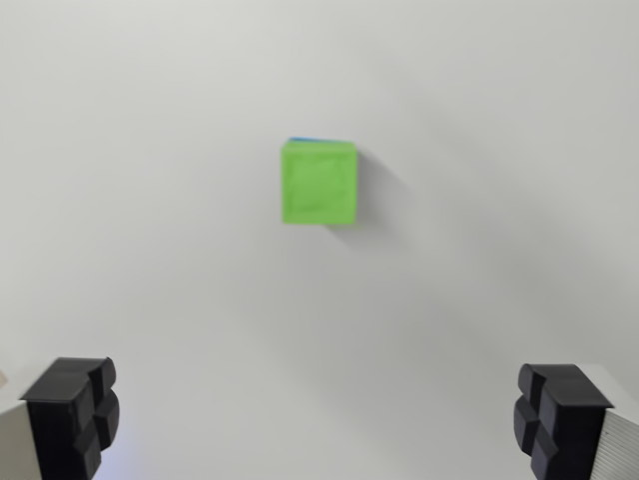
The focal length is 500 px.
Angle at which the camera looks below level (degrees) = 75
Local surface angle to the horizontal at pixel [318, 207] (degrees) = 0
